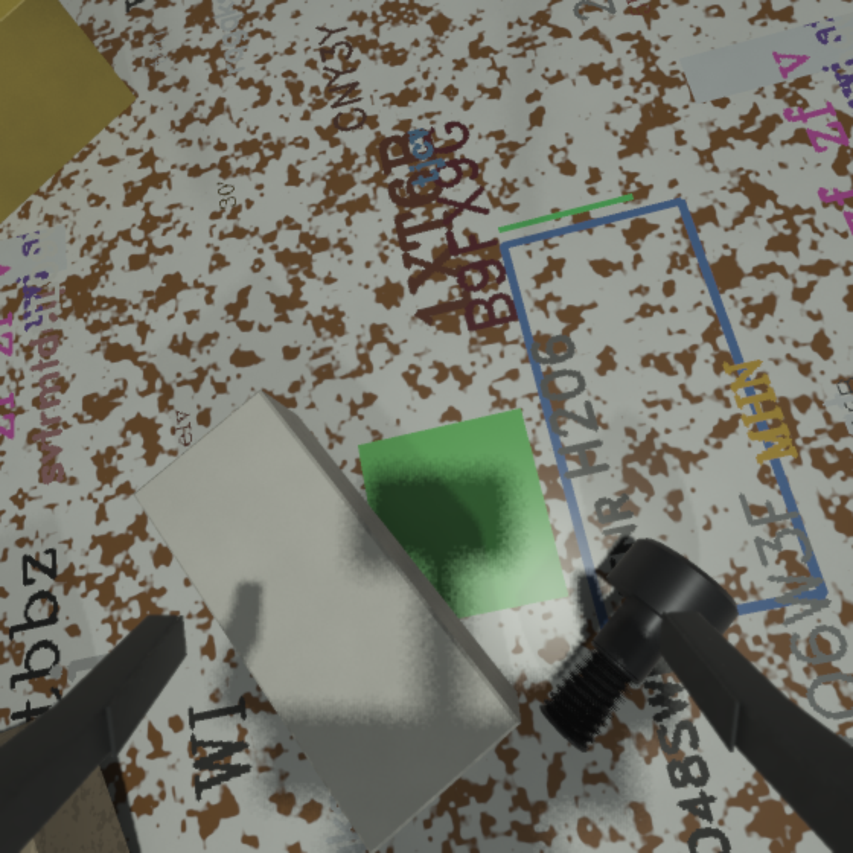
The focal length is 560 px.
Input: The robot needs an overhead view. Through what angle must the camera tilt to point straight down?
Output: ~15 deg
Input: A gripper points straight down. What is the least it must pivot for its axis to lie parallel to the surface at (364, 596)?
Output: ~90 deg
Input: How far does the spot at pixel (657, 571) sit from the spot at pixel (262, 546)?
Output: ~129 millimetres
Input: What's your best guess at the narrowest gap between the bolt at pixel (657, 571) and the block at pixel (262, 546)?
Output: ~7 millimetres
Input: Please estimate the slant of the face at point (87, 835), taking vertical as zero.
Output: ~0 deg
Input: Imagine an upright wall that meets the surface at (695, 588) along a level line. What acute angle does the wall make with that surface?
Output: ~90 deg
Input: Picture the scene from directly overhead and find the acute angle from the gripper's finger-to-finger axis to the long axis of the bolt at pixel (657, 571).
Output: ~48 deg
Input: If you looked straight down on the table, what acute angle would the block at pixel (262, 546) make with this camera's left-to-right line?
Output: ~50 deg
